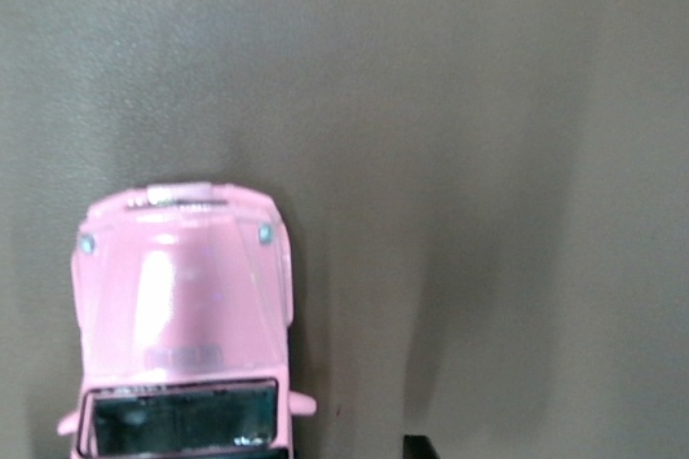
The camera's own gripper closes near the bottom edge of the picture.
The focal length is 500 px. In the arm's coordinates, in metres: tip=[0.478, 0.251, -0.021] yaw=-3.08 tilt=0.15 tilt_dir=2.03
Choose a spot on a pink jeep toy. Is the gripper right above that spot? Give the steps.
Pink jeep toy: at (180, 424)
Spot straight below the gripper: (258, 445)
Error right in the picture ≈ -0.018 m
Error up in the picture ≈ 0.030 m
Picture right, in the arm's axes = (cos(yaw), sin(yaw)) = (cos(-3.08), sin(-3.08)) = (-0.998, -0.062)
Picture up, in the arm's axes = (-sin(yaw), cos(yaw)) = (0.062, -0.998)
Move = error right × picture right + error up × picture up = -0.018 × (-0.998, -0.062) + 0.030 × (0.062, -0.998) = (0.020, -0.029) m
Target = tip + move = (0.478, 0.251) + (0.020, -0.029) = (0.498, 0.222) m
Length of the move = √(0.020² + (-0.029)²) = 0.035 m
Lined up (within 0.02 m)? 0.035 ≥ 0.02, so no
